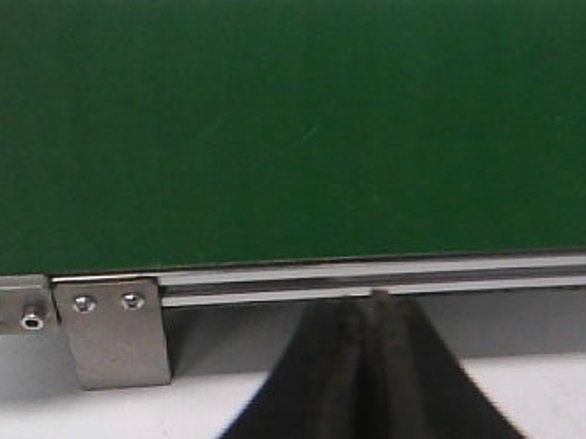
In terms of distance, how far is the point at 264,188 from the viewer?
1.049 feet

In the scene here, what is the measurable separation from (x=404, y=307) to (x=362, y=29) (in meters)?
0.283

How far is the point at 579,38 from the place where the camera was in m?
0.379

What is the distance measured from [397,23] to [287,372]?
30.6 cm

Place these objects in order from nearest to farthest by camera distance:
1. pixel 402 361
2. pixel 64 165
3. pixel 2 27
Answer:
1. pixel 402 361
2. pixel 64 165
3. pixel 2 27

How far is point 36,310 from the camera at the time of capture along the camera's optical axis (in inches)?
11.73

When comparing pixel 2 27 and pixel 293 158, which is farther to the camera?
pixel 2 27

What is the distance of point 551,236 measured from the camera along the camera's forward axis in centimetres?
30.7

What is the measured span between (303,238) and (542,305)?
129 mm

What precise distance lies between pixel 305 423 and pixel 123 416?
0.267m

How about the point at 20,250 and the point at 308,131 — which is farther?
the point at 308,131

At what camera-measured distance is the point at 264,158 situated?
1.081 feet

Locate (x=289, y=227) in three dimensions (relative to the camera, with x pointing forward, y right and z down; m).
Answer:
(0.308, -0.001, 0.003)

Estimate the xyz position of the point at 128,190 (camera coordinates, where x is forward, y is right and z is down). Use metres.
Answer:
(0.318, -0.059, -0.011)

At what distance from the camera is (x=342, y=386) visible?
0.096 metres

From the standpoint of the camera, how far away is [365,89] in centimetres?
35.4

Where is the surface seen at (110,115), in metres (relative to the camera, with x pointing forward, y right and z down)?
(0.342, -0.071, -0.040)

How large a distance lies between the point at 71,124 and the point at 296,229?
99 mm

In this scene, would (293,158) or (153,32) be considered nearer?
(293,158)

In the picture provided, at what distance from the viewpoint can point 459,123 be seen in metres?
0.343

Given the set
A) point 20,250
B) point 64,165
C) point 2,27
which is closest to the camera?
point 20,250

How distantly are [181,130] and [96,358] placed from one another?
9.0cm

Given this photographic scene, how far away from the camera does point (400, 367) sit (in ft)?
0.323
